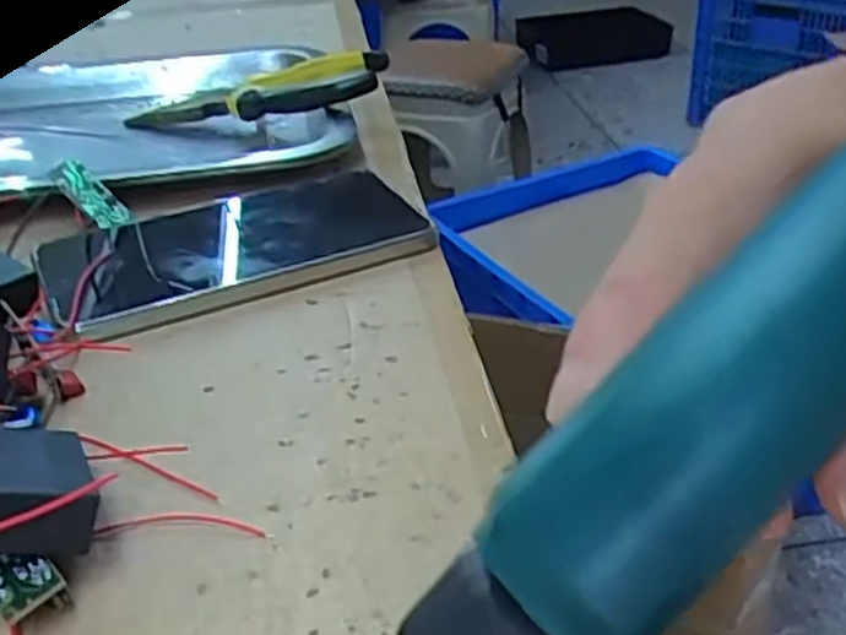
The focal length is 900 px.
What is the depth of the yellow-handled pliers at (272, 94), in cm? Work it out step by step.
Edges: (124, 125), (388, 59)
Real size across the view: about 16.0 cm
Size in pixels = sqrt((388 - 124)^2 + (125 - 59)^2) = 272 px
Depth = focal length * real size / size in pixels = 900 * 16.0 / 272 = 52.9 cm
